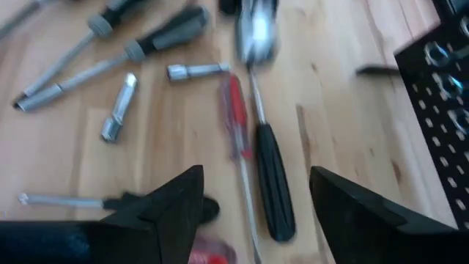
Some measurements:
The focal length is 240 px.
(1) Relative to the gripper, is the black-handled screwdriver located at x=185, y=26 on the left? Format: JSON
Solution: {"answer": true}
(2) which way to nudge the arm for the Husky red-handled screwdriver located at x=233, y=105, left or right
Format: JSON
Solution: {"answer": "left"}
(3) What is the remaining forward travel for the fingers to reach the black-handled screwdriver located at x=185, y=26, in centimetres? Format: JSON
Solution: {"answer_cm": 17.8}
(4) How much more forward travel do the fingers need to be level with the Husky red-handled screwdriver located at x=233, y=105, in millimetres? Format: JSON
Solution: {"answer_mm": 138}
